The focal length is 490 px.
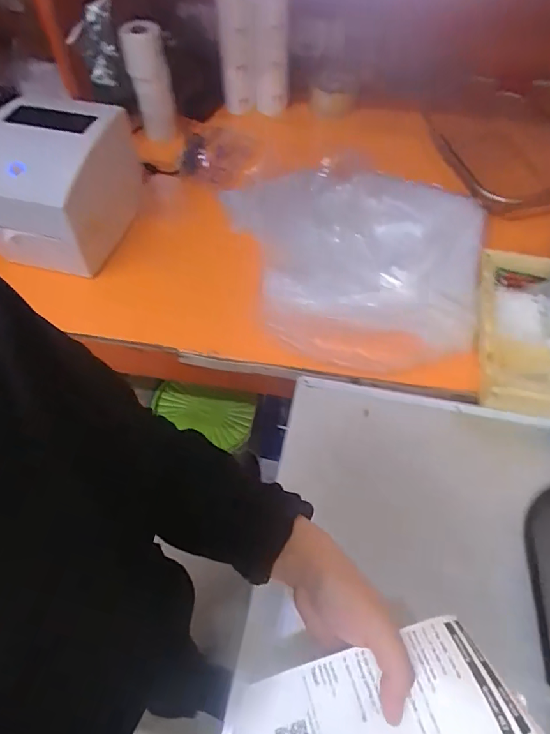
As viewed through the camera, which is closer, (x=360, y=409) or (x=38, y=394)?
(x=38, y=394)

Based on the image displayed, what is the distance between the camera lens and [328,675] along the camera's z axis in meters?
0.301

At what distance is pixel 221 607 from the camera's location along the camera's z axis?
1.104 metres

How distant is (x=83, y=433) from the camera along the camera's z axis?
1.201 ft

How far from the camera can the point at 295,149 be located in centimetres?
95.9

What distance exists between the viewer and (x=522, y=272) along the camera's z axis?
2.151ft

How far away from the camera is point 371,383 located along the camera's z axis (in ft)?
2.042

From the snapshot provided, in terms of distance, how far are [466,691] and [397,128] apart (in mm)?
895

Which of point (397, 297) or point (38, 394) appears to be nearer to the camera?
point (38, 394)

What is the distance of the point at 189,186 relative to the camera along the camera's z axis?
841mm

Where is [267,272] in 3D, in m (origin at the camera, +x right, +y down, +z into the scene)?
(-0.011, -0.137, 0.706)

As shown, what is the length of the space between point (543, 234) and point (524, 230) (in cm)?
3.1

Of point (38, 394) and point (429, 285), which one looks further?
point (429, 285)

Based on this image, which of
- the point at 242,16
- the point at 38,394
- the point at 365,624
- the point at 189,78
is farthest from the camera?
the point at 189,78

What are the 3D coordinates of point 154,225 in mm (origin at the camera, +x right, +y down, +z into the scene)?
(-204, -239, 822)

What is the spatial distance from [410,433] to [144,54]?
0.734 meters

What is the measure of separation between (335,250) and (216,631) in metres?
0.899

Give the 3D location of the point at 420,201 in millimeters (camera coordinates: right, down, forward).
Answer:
(230, -261, 765)

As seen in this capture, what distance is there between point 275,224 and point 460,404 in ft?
1.289

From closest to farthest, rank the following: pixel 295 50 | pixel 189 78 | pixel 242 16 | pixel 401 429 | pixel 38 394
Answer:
pixel 38 394
pixel 401 429
pixel 242 16
pixel 295 50
pixel 189 78

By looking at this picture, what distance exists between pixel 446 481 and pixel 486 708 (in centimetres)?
30.3

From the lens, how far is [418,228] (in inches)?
29.79

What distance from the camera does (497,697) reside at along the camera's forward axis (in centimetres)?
28.3
